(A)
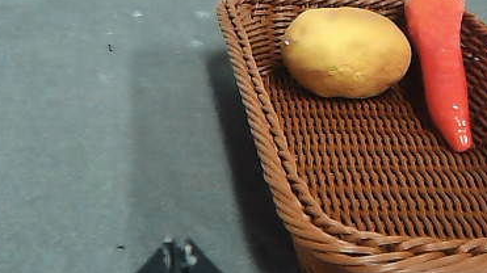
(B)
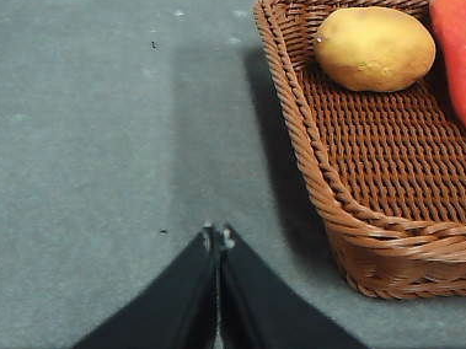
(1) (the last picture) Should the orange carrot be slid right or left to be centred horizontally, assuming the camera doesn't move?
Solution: Left
